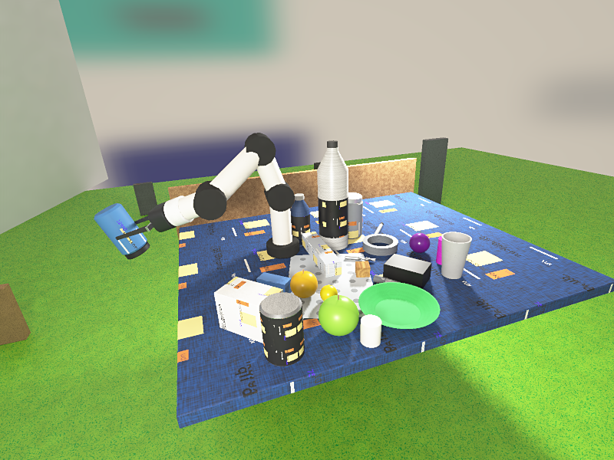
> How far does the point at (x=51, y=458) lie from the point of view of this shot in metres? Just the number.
1.184
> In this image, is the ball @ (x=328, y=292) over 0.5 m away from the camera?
Yes.
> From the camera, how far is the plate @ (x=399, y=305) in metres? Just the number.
0.730
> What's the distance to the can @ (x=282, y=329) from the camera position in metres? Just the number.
0.555
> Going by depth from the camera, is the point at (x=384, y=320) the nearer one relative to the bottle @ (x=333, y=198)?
Yes.
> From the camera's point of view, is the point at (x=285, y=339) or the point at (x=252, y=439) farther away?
point at (x=252, y=439)
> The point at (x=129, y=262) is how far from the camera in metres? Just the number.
2.546
